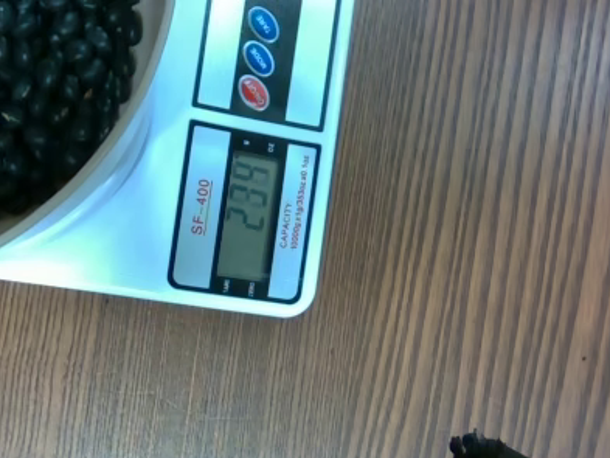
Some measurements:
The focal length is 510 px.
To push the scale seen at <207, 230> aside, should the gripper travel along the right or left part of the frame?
Left.

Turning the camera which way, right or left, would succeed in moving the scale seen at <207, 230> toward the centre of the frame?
Left.

